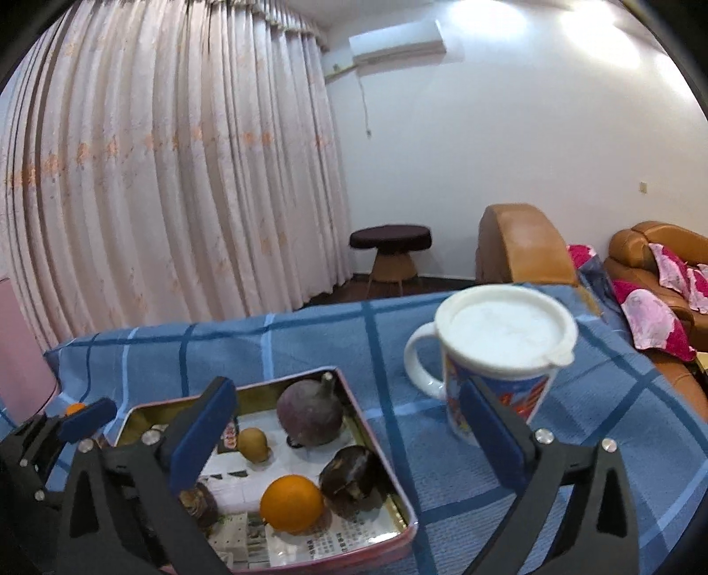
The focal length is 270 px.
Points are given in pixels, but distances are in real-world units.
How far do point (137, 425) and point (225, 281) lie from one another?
49.15 inches

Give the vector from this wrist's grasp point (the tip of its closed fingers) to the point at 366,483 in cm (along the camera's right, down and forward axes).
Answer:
(1.1, 6.8, 0.2)

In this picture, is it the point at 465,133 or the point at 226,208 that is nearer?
the point at 226,208

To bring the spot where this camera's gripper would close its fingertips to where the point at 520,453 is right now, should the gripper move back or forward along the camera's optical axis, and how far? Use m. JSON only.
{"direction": "back", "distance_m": 0.071}

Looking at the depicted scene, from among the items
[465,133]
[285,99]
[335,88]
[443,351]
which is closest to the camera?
[443,351]

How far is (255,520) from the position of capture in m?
0.130

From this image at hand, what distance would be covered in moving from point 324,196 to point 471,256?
53.53 inches

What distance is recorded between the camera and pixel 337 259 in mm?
2387

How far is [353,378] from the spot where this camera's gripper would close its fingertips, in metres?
0.115

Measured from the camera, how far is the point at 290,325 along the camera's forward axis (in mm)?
270

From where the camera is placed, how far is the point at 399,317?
262mm

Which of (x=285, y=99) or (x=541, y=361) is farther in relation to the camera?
(x=285, y=99)

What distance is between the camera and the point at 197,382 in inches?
9.83

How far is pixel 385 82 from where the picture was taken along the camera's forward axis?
1.779 m

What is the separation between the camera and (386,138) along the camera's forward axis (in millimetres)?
2041

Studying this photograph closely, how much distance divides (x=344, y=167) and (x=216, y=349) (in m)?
2.447

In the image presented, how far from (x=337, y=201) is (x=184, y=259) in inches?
59.16

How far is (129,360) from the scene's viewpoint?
260 mm

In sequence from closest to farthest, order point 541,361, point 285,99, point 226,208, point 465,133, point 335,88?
point 541,361 < point 226,208 < point 285,99 < point 465,133 < point 335,88

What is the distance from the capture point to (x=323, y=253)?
86.89 inches

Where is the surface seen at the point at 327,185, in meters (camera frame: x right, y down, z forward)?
(-0.151, -0.980, 2.126)

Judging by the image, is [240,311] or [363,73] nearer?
[240,311]

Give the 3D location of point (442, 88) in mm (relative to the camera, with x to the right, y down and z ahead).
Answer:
(803, -1769, 1604)

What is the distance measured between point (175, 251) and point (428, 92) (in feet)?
7.254

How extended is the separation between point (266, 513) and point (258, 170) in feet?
5.644

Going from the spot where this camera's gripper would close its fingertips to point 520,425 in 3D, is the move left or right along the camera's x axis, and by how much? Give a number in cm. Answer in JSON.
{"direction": "right", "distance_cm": 5.5}

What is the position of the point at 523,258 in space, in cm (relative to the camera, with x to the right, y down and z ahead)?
(66.5, -16.7, 84.6)
